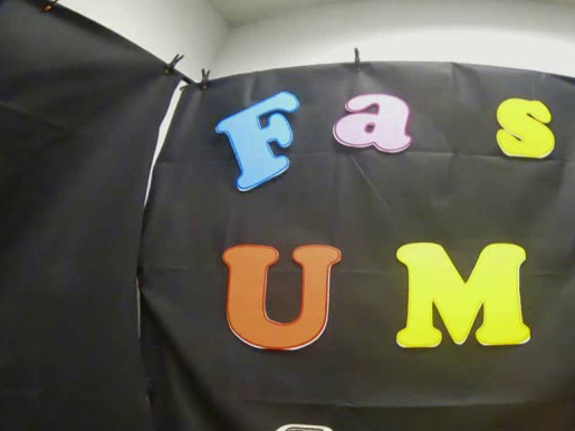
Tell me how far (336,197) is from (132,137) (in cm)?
72.1

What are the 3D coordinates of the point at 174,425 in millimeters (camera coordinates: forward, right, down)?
(814, -375, 613)

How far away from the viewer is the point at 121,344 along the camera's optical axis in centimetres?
84.9

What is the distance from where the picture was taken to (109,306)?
869 mm

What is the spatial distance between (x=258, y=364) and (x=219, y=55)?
4.793 feet

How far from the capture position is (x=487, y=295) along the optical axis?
748 millimetres

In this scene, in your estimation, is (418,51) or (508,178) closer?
(508,178)

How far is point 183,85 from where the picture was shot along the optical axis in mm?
1345

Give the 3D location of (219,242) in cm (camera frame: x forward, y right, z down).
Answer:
(100.5, -19.5, 7.9)

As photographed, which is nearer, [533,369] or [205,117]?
[533,369]

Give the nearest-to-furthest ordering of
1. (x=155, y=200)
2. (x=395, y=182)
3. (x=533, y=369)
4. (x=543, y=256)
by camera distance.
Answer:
(x=533, y=369)
(x=543, y=256)
(x=395, y=182)
(x=155, y=200)

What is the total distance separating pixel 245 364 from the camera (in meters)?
0.84

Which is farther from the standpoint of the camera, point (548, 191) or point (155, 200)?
point (155, 200)

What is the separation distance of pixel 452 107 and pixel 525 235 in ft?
1.67

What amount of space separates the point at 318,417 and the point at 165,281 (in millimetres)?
596

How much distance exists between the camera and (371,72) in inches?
44.95

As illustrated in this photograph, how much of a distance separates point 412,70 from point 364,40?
0.34 metres

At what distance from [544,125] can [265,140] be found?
0.87 meters

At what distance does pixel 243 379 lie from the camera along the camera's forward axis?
82.5 cm

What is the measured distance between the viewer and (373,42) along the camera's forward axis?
1278mm

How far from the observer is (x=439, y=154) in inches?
36.63

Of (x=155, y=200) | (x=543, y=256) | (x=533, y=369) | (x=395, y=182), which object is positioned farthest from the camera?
(x=155, y=200)

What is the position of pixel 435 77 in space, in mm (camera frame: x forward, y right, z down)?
(1063, 443, -555)
